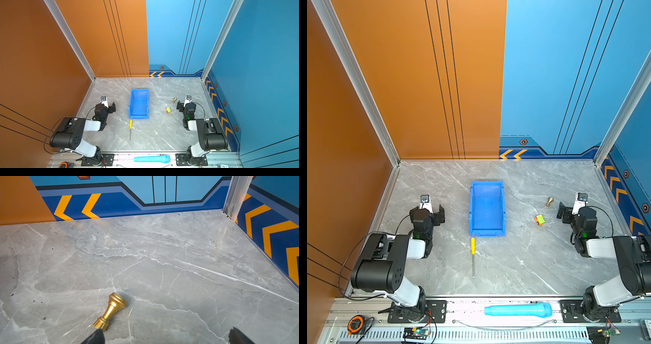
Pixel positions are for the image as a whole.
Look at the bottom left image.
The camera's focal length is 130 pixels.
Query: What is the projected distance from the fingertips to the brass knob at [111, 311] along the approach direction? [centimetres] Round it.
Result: around 7 cm
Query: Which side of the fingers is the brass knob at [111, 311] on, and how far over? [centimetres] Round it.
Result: left by 8 cm
